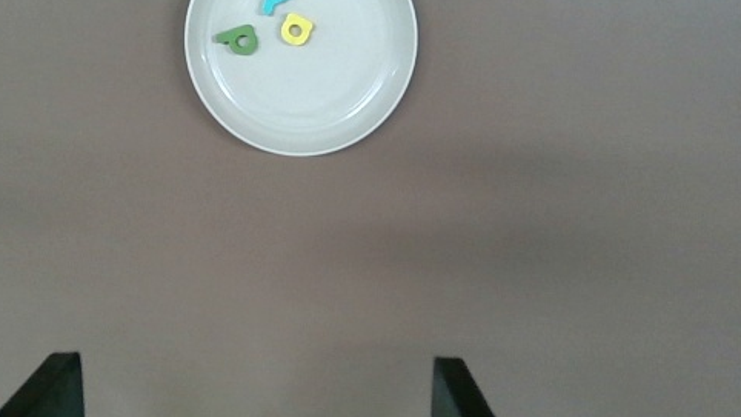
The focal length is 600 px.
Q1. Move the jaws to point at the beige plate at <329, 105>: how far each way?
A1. 4.0 cm to the right and 5.9 cm up

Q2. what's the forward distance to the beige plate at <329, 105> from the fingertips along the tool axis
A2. 38.7 cm

